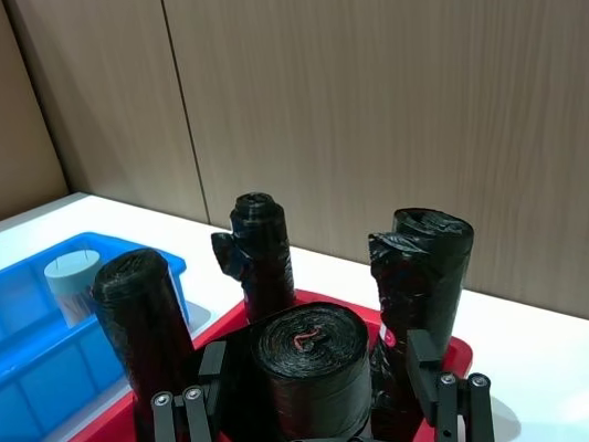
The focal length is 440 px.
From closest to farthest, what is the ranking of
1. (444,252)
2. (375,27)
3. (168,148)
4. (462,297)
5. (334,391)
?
(334,391) → (444,252) → (375,27) → (462,297) → (168,148)

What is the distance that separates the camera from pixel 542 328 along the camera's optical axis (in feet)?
1.277

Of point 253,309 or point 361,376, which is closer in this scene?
point 361,376

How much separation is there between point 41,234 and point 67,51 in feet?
1.004

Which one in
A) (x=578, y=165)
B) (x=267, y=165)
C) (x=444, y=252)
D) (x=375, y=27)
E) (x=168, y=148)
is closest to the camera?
(x=444, y=252)

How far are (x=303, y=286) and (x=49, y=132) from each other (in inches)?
25.90

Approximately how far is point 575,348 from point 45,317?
1.724ft

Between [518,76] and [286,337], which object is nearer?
[286,337]

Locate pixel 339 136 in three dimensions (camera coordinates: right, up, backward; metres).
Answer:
(0.050, 0.093, -0.474)

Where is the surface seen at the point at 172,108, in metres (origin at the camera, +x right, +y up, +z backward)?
(-0.173, 0.160, -0.623)

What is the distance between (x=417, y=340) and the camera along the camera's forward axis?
152mm

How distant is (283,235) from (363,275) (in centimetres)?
22.8

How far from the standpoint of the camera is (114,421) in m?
0.263

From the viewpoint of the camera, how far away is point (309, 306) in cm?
18.2

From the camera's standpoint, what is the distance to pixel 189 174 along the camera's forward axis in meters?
0.661

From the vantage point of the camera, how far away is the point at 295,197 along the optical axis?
1.809 ft

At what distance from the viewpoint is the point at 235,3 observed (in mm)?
487

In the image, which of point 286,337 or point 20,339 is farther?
point 20,339

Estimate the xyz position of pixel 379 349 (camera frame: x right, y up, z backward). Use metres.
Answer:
(0.054, -0.081, -0.274)

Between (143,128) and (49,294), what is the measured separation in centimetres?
30.1

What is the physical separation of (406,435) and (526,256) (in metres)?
0.224

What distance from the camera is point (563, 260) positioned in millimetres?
385

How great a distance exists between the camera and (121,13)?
60.5 cm
